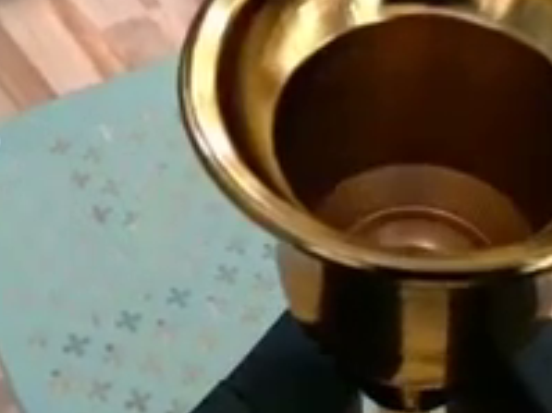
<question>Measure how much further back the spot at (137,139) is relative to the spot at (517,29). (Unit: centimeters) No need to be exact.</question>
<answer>About 22cm</answer>
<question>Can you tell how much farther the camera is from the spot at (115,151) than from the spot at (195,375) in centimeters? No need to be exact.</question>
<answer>About 5cm</answer>
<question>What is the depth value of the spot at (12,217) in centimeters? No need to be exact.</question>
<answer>About 29cm</answer>
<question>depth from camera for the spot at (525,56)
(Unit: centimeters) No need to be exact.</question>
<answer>About 8cm</answer>
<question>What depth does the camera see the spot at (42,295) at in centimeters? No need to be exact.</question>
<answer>About 27cm</answer>
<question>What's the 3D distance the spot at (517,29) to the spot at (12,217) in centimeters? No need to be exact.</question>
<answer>About 23cm</answer>
